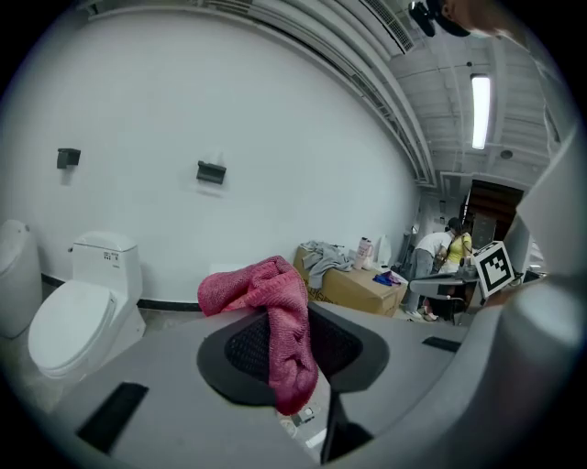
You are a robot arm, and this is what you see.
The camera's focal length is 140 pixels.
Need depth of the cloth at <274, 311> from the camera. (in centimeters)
The cloth at <274, 311> sits about 8.9 centimeters away.
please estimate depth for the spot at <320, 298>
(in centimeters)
The spot at <320, 298> sits about 91.4 centimeters away.
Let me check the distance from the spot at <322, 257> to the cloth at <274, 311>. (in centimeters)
approx 94.9 centimeters
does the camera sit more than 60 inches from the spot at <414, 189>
yes
